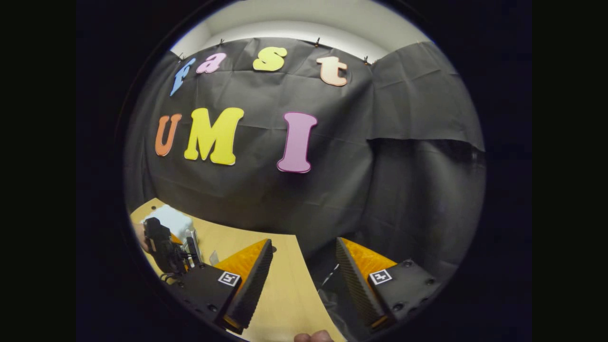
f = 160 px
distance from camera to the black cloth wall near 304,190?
0.789 m
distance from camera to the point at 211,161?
0.692 m
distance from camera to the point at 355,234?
0.934 m
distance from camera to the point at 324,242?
0.880 m
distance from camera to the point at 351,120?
0.792 m
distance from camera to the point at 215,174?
0.706 m
